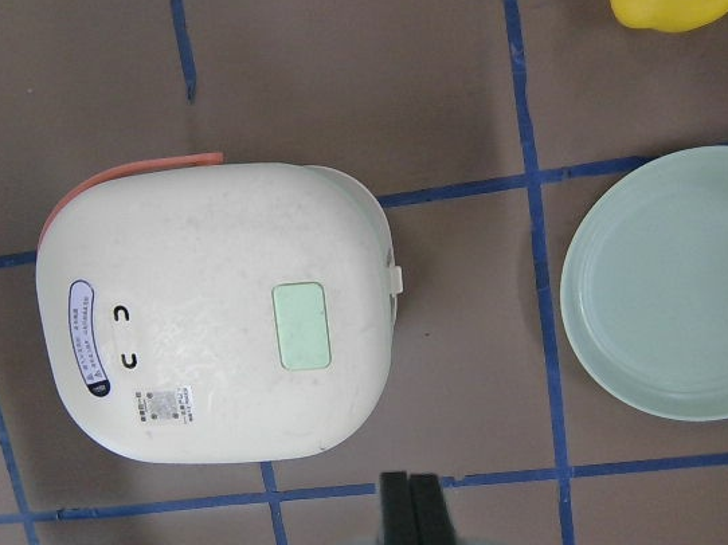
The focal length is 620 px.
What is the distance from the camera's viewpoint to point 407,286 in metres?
0.490

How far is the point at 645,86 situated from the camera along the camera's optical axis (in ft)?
1.450

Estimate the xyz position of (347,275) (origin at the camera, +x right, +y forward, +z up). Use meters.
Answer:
(-0.008, 0.309, -0.002)

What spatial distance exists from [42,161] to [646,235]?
1.559ft

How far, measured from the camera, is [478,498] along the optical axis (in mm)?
517

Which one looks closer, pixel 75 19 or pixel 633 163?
pixel 633 163

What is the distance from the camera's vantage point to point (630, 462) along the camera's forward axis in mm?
495

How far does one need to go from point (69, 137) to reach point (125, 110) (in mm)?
54

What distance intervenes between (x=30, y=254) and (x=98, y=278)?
0.828ft

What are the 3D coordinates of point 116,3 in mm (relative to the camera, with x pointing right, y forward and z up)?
(-189, 476, 205)

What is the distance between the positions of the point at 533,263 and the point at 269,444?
0.252 meters

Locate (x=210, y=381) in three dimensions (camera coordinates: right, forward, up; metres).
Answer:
(-0.080, 0.321, -0.057)

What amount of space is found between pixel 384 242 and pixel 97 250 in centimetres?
17.3

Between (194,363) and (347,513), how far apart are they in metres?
0.279

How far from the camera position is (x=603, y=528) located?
50.8 cm

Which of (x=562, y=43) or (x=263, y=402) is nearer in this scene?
(x=263, y=402)

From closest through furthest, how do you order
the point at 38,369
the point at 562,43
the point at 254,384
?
1. the point at 254,384
2. the point at 562,43
3. the point at 38,369

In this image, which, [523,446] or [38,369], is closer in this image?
[523,446]

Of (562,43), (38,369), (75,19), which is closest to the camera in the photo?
(562,43)

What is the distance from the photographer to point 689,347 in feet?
1.520

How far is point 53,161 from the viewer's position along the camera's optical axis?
506mm

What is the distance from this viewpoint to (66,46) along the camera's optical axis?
0.486 m

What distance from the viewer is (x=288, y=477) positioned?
1.753 ft
